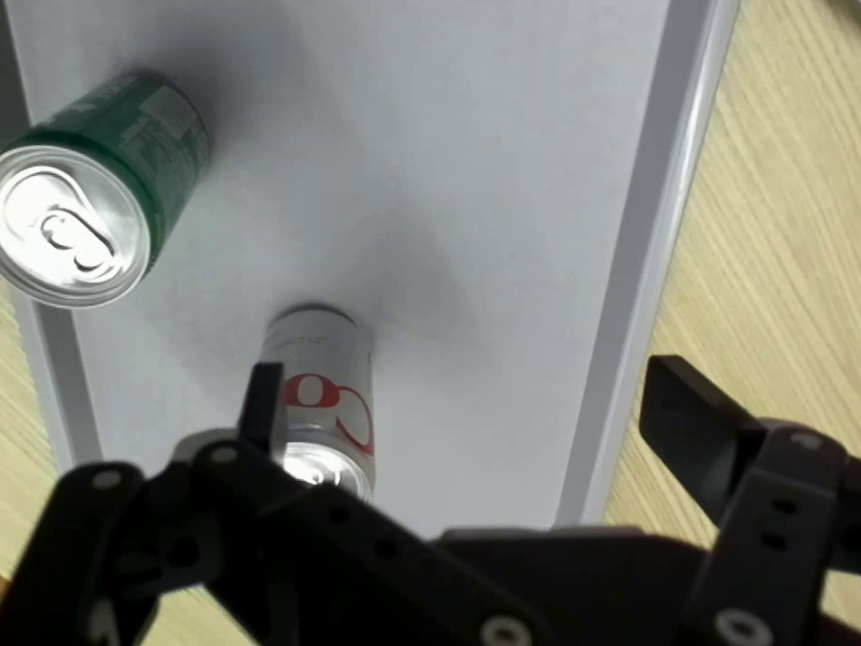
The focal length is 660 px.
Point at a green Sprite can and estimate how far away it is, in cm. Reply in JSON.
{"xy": [152, 146], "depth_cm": 22.0}
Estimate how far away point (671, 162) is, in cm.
27.8
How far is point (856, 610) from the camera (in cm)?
42.7
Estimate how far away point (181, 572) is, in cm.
10.5
